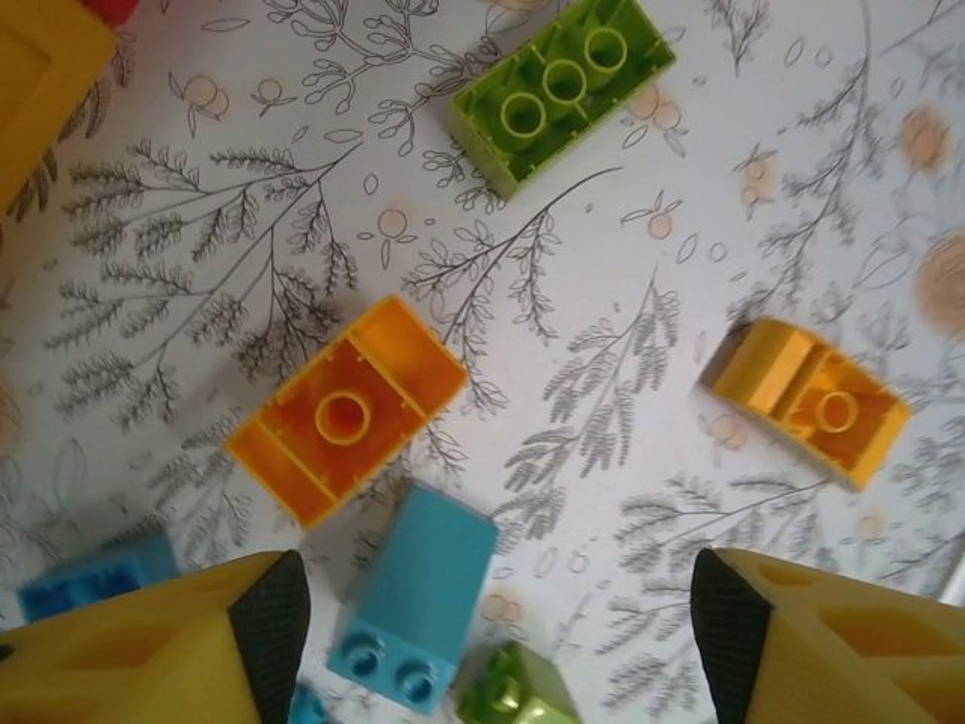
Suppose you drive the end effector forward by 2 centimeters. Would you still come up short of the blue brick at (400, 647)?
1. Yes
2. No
1
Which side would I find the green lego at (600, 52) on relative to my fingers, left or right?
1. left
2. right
2
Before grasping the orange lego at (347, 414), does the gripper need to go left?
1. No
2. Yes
2
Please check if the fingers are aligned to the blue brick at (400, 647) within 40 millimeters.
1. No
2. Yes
1
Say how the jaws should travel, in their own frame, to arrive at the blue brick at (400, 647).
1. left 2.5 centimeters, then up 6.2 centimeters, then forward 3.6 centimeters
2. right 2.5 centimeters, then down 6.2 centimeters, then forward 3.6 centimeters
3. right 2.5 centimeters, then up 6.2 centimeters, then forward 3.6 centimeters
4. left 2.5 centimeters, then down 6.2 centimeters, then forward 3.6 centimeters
4
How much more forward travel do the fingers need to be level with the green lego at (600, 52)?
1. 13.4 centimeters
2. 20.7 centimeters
1
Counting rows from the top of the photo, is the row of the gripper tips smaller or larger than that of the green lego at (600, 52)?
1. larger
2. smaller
1
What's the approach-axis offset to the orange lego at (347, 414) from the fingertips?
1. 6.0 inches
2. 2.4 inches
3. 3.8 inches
2
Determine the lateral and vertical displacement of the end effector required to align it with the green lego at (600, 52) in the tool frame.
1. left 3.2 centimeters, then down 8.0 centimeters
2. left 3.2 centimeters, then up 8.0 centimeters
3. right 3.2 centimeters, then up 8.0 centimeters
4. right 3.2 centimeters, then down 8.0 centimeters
3
